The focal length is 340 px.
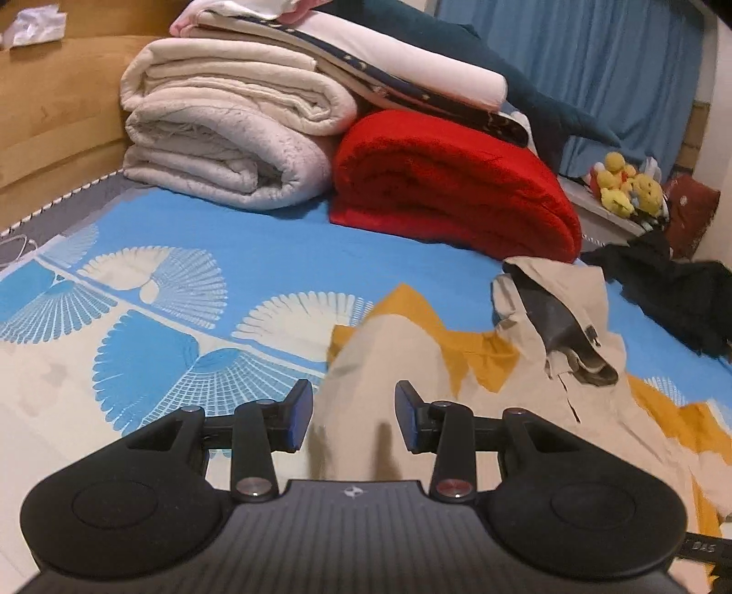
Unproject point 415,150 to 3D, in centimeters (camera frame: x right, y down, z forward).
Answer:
(10.5, -28.0, 56.8)

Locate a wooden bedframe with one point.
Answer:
(55, 105)

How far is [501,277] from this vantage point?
0.579m

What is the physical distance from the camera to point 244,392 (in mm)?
328

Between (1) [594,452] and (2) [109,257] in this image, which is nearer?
(1) [594,452]

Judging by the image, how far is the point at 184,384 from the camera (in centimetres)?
31.4

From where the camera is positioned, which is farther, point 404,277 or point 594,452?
point 404,277

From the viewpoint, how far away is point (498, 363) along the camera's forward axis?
0.400m

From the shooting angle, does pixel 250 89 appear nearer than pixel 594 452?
No

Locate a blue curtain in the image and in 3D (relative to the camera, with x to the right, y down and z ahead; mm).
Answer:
[594, 68], at (1288, -1283, 1162)

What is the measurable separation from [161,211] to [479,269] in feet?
2.161

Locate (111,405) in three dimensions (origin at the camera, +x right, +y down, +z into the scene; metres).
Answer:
(-0.246, 0.101, 0.267)

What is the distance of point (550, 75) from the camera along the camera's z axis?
127.6 cm

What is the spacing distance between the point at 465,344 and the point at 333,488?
1.296 ft

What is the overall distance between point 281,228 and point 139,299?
1.010 feet

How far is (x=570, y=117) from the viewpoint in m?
0.623

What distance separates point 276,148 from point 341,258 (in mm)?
245

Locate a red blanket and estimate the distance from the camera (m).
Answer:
[453, 187], 0.604 m

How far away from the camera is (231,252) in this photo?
0.529 metres

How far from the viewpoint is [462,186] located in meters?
0.600

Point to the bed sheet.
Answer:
[228, 256]

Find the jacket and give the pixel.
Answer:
(389,365)
